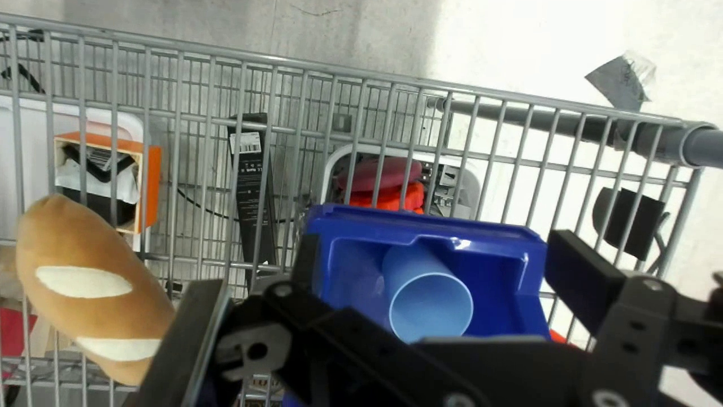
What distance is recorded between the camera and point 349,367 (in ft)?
0.27

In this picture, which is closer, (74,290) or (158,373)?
(158,373)

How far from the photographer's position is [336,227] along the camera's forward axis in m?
0.25

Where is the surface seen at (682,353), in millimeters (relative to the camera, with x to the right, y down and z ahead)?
(88, 41, 114)

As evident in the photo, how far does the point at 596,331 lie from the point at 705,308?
0.093ft

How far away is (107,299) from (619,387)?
0.881 ft

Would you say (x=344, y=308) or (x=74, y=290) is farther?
(x=74, y=290)

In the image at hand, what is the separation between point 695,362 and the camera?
0.11m

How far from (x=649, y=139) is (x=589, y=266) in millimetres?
251

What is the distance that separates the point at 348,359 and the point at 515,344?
0.131 feet

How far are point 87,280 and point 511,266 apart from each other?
0.860 ft

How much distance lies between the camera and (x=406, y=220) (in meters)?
0.26

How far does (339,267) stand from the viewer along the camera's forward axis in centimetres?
25.9

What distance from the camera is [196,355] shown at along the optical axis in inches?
3.42

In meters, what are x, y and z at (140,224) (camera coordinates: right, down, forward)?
(-0.353, 0.030, 0.659)

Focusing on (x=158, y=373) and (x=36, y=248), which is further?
(x=36, y=248)

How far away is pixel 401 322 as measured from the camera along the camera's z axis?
0.26 meters

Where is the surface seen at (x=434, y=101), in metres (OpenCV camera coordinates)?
(0.163, -0.237, 0.948)

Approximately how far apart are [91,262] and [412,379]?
24.6 centimetres

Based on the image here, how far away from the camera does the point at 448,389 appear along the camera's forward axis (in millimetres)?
71

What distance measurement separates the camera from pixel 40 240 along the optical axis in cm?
24.7
